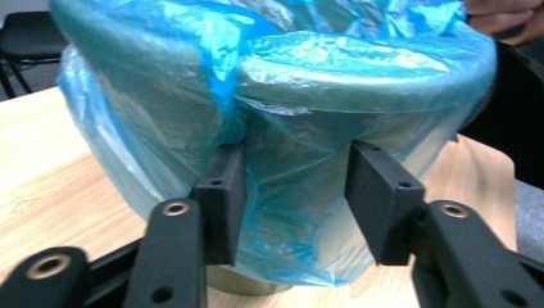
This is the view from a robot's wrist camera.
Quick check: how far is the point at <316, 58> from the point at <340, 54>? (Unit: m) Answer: ~0.010 m
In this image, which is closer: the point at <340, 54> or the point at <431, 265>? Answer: The point at <431, 265>
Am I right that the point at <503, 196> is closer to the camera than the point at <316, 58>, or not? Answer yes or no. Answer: No
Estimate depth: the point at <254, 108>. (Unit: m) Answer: ~0.088 m
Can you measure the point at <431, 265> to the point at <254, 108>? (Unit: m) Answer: ~0.064 m
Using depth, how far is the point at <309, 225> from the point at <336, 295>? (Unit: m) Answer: ~0.138 m
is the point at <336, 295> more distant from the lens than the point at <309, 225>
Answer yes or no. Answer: Yes
